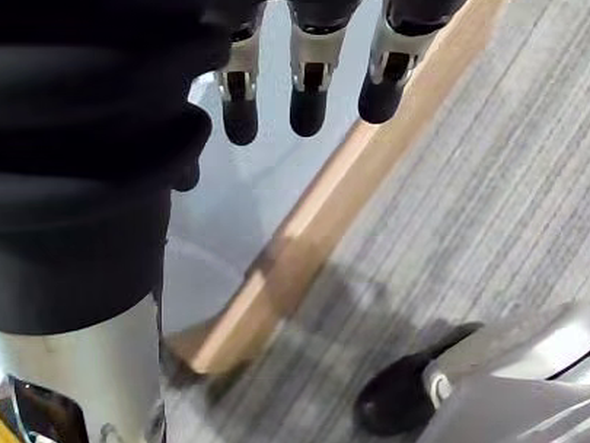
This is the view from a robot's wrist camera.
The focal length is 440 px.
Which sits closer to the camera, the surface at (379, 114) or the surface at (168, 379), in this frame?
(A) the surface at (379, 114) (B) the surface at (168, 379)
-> A
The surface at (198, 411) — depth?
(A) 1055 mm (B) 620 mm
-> B
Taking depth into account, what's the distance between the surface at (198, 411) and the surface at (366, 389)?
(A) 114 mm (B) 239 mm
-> B
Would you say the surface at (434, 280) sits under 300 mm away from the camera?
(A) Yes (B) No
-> B
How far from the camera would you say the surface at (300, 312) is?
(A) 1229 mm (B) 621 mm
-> B
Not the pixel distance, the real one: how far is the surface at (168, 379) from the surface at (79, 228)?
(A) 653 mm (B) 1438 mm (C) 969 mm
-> A
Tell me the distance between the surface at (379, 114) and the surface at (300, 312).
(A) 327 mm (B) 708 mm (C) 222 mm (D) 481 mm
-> D
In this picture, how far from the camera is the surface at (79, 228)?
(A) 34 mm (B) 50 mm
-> B
